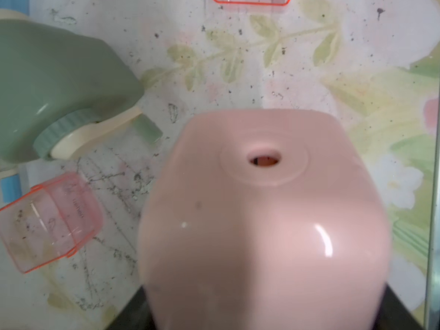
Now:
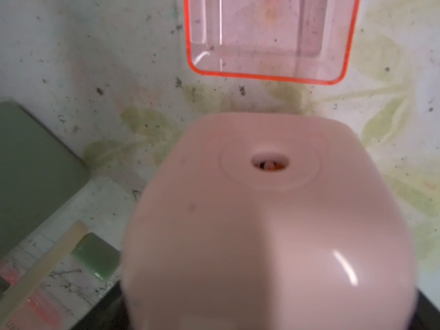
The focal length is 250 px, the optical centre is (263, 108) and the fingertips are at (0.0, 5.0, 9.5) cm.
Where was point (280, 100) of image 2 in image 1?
[262, 37]
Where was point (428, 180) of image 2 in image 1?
[358, 88]
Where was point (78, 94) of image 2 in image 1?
[143, 38]
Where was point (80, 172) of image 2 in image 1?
[138, 92]
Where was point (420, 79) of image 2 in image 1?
[343, 21]
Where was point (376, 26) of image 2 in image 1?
out of view
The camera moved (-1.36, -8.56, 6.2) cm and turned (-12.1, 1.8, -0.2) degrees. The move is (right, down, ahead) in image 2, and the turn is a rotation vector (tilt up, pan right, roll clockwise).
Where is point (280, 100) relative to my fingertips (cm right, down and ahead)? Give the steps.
Match in image 1: (262, 37)
Lens distortion: small
Without the rotation = (262, 37) rotated by (12.1, -1.8, 0.2) degrees = (254, -25)
Parallax in y = -25 - 100 = -125 px
Pixels from centre = -25 - 108 = -133 px
Depth = (focal length * move down - pixels from centre * move ahead) / parallax = (250 * (-8.56) - (-133) * 6.2) / (-125) = (-2140 - (-824.6)) / (-125) = -1315.4 / (-125) = 10.5 cm
Right of the camera = (x - centre x) * depth / focal length = (280 - 263) * 10.5 / 250 = 0.7 cm
Down from the camera = (y - centre y) * depth / focal length = (100 - 108) * 10.5 / 250 = -0.3 cm
From the fingertips = (right, down, depth) - fingertips = (0.7, -0.3, 10.5) - (0.0, 5.0, 9.5) = (0.7, -5.3, 1.0) cm
If I closed now, would that point be between the fingertips? no
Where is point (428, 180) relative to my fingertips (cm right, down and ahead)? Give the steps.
Match in image 1: (358, 88)
Lens distortion: small
Without the rotation = (358, 88) rotated by (12.1, -1.8, 0.2) degrees = (353, 34)
Parallax in y = 34 - 180 = -146 px
Pixels from centre = 34 - 108 = -74 px
Depth = (focal length * move down - pixels from centre * move ahead) / parallax = (250 * (-8.56) - (-74) * 6.2) / (-146) = (-2140 - (-458.8)) / (-146) = -1681.2 / (-146) = 11.5 cm
Right of the camera: about 7.6 cm
Down from the camera: about 3.1 cm
From the fingertips = (right, down, depth) - fingertips = (7.6, 3.1, 11.5) - (0.0, 5.0, 9.5) = (7.6, -1.9, 2.0) cm
If I closed now, would that point be between the fingertips? no
